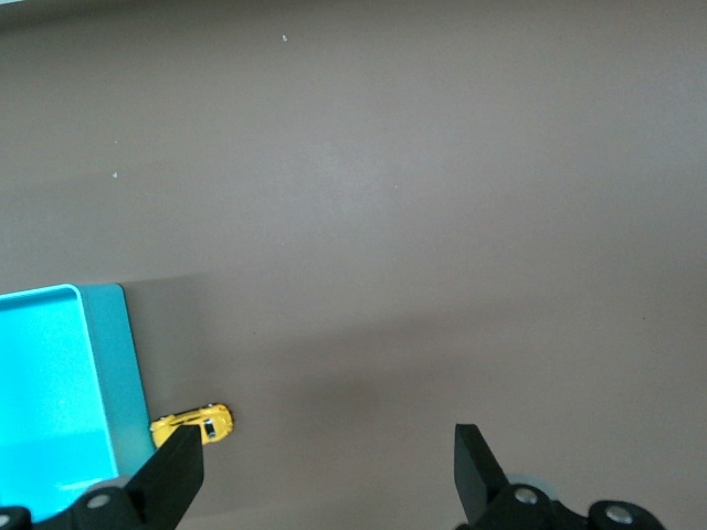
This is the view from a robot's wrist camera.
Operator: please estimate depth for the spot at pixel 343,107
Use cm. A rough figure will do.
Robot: Roughly 55 centimeters.
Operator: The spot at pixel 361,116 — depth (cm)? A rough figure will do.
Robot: The depth is 55 centimeters.
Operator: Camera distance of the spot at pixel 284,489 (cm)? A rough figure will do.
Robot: 59 centimeters, roughly.
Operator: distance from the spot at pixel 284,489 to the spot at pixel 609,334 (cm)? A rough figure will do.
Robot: Around 49 centimeters, point to point.
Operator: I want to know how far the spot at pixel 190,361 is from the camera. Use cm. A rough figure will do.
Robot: 58 centimeters, roughly.
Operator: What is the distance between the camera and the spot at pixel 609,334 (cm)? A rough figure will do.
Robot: Approximately 57 centimeters.
